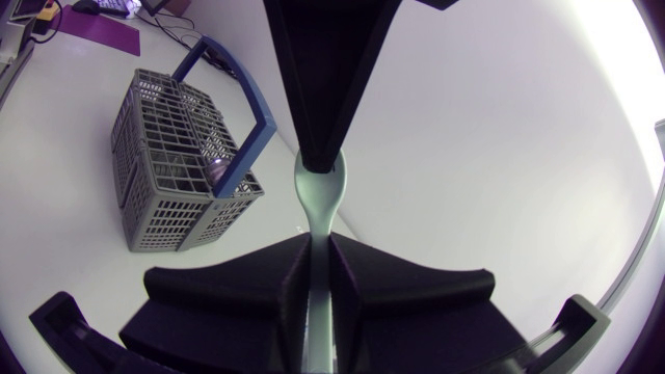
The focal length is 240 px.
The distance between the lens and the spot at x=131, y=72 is 38.7 centimeters.
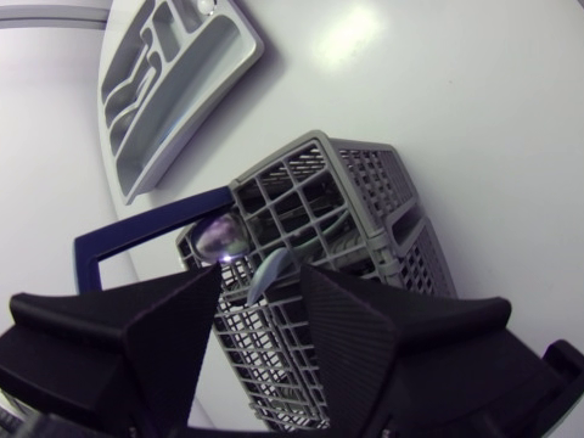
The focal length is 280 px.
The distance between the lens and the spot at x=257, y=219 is 14.4 centimeters.
